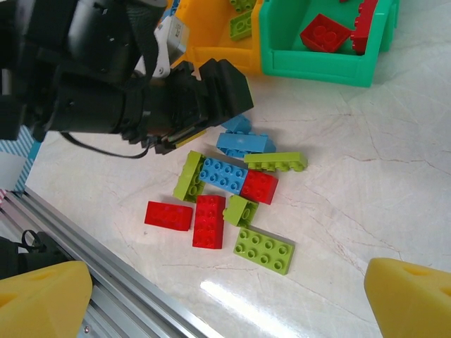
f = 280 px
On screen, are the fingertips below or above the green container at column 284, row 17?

Below

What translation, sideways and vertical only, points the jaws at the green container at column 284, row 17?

6.8cm right, 9.0cm up

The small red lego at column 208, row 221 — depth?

33.4cm

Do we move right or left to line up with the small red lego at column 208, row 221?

Left

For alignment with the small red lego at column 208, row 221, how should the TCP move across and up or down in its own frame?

1.9cm left, 13.1cm down

